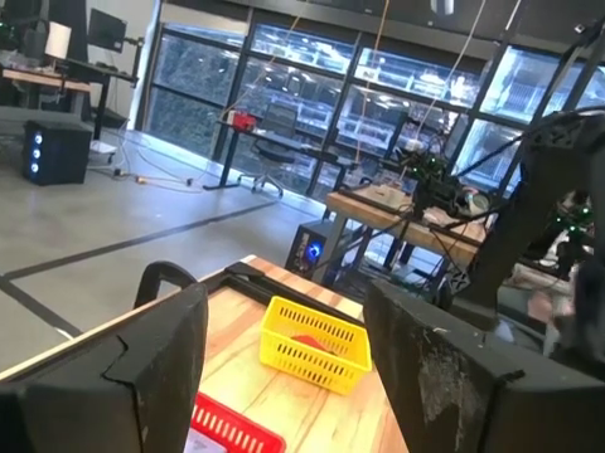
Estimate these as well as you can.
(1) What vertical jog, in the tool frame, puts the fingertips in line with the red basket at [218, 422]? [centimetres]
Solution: down: 25 centimetres
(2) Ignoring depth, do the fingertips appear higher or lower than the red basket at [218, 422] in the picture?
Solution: higher
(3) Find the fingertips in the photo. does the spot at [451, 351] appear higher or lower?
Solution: lower
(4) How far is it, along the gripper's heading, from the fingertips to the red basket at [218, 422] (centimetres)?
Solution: 20 centimetres
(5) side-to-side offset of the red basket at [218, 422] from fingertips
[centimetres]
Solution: left: 4 centimetres
